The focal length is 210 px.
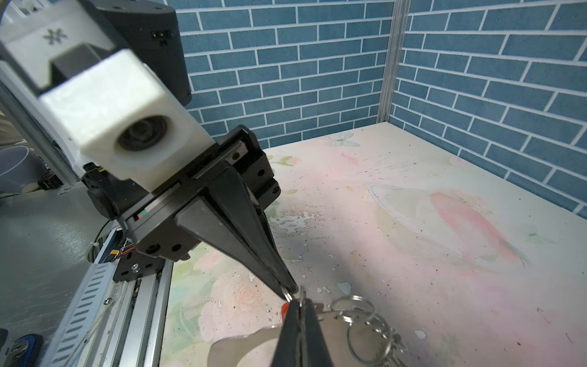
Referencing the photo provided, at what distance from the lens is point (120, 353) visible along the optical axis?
0.858 feet

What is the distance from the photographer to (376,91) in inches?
30.02

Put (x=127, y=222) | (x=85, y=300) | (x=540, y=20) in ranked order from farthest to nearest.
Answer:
(x=540, y=20), (x=85, y=300), (x=127, y=222)

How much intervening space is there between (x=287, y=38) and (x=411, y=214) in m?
0.55

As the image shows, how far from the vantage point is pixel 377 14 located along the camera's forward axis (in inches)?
24.80

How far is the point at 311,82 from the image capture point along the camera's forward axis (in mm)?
677

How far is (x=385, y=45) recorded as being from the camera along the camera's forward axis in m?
0.69

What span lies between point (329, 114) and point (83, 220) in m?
0.74

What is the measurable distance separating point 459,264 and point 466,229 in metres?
0.08

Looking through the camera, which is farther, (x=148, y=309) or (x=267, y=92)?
(x=267, y=92)

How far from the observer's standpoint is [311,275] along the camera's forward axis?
32.4 centimetres

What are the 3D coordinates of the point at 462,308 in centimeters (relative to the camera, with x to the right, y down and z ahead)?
(21.9, 14.5, 27.2)

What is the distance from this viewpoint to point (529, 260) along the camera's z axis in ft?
1.04

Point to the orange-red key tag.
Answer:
(284, 308)

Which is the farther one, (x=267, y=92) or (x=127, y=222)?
(x=267, y=92)

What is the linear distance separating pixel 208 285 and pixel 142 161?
0.961 ft

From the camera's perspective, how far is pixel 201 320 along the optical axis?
284 mm

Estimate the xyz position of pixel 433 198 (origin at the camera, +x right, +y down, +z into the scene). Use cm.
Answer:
(28.9, 1.7, 43.7)
